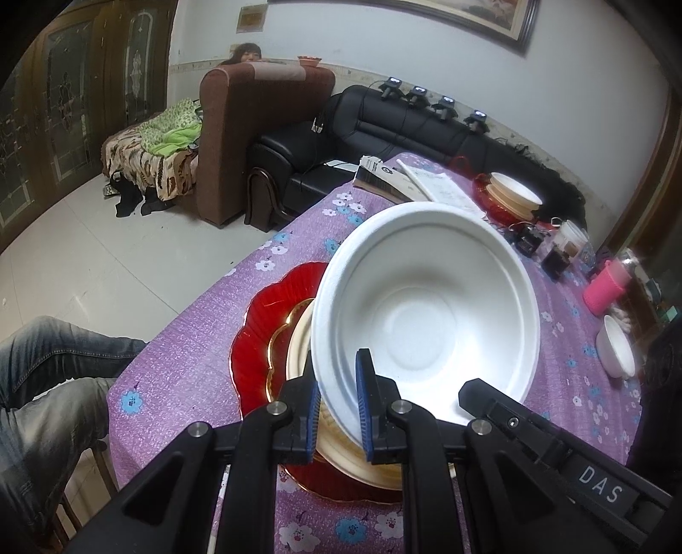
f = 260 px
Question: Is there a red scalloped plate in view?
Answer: Yes

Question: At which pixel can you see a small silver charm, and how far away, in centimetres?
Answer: Not in frame

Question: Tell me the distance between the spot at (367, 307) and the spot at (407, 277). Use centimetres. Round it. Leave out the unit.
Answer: 3

